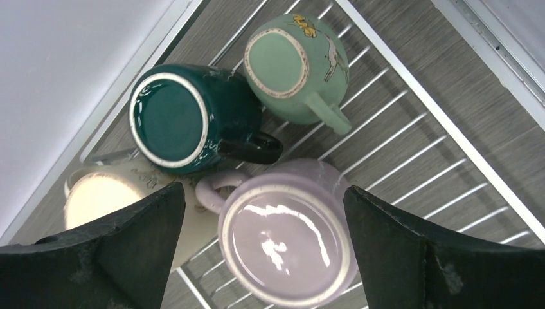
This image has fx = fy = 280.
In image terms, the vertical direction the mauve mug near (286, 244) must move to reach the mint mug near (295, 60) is up.
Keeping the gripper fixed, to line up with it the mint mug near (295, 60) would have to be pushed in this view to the left.
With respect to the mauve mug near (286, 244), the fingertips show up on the left side of the frame.
